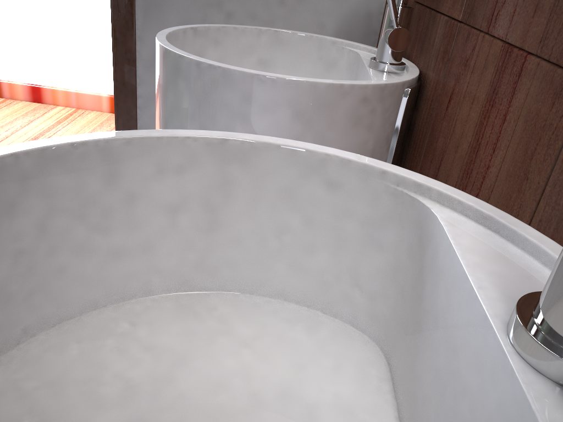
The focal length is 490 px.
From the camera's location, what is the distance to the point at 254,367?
1.26ft

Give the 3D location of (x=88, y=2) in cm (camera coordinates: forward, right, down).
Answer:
(270, -107, -115)

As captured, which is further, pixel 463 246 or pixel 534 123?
pixel 534 123

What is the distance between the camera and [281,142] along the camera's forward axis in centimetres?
40

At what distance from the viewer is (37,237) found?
0.35 meters

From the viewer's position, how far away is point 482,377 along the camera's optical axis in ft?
0.79

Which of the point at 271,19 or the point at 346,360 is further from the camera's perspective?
the point at 271,19

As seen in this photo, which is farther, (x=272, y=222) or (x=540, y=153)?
(x=272, y=222)

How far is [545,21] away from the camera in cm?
39

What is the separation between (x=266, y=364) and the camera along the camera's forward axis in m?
0.39

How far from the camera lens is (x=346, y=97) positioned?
622mm

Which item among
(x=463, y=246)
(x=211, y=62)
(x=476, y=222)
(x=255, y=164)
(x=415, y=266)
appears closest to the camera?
(x=463, y=246)

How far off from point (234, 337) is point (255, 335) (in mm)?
18

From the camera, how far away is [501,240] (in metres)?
0.31

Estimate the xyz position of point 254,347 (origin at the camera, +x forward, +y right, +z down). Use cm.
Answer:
(40, -2, 11)

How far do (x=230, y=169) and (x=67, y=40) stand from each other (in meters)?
2.84

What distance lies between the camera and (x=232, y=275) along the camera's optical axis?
1.49ft

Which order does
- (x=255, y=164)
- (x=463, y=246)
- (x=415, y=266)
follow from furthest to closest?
1. (x=255, y=164)
2. (x=415, y=266)
3. (x=463, y=246)

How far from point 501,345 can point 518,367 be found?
0.05 ft

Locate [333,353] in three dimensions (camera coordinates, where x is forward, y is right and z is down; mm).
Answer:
(409, 44, 120)

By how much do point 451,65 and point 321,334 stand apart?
0.39 m

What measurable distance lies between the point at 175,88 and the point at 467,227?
1.56ft

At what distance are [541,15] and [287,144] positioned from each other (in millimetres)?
233
